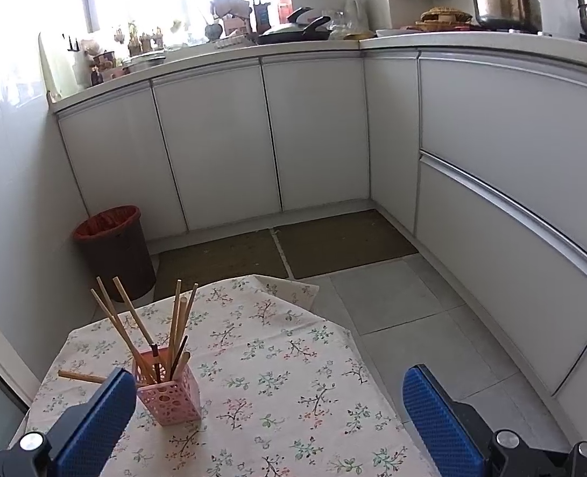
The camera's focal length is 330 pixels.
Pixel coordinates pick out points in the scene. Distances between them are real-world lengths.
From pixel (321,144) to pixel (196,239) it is 2.2 feet.
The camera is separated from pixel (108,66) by 4.5 feet.
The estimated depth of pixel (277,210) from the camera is 4.6 feet.
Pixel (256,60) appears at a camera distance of 3.6 feet.
